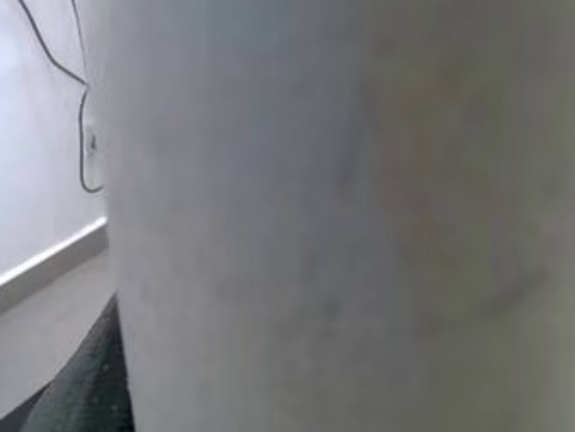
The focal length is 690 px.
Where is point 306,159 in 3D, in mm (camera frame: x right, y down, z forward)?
(1, -4, 49)

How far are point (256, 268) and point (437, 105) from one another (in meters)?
0.02

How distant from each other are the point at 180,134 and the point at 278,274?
0.01 m

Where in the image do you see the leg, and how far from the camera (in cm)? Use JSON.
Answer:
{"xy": [410, 171], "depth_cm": 4.8}

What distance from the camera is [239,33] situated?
0.154 ft

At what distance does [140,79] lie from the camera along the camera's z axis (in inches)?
2.07

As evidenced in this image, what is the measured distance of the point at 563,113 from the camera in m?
0.05

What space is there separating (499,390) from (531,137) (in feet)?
0.07

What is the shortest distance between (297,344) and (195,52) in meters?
0.02

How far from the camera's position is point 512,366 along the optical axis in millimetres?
55

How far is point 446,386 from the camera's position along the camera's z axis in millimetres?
55

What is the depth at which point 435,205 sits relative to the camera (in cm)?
4.9

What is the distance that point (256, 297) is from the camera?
0.180ft

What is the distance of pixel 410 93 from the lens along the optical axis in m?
0.05

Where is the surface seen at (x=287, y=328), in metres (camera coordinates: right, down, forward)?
(0.000, 0.009, 0.055)
